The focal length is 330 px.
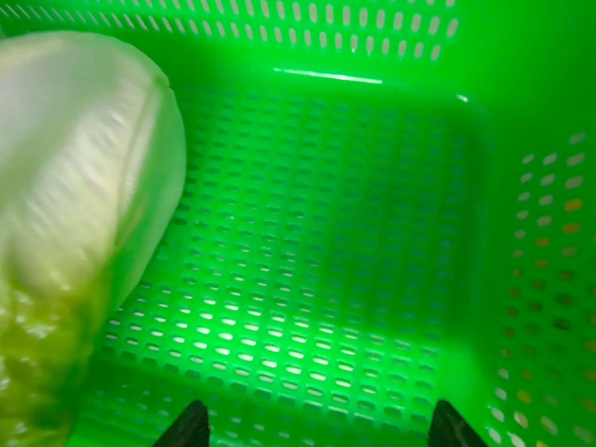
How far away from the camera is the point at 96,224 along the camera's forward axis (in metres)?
0.113

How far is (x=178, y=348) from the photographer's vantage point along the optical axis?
168 mm

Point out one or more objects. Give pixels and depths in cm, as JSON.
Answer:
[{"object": "green basket", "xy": [353, 12], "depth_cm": 14.4}]

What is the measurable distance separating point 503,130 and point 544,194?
0.127 feet

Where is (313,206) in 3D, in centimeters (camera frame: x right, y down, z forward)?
(0.8, -0.8, 16.4)

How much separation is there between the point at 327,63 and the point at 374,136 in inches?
1.65

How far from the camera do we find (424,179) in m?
0.155

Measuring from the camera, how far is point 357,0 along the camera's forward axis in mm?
139

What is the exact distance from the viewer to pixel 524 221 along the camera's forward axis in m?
0.126

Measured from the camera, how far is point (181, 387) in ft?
0.544

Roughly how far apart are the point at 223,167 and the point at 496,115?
5.27 inches

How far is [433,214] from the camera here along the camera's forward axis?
15.2 centimetres

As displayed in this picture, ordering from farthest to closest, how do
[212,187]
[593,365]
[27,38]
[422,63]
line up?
[212,187], [422,63], [27,38], [593,365]

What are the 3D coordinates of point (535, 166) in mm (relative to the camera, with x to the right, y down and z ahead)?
(94, -21, 126)

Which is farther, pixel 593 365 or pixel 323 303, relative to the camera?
pixel 323 303

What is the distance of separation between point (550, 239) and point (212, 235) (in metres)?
0.146

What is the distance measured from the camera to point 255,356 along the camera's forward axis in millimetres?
160

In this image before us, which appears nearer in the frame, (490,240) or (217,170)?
(490,240)
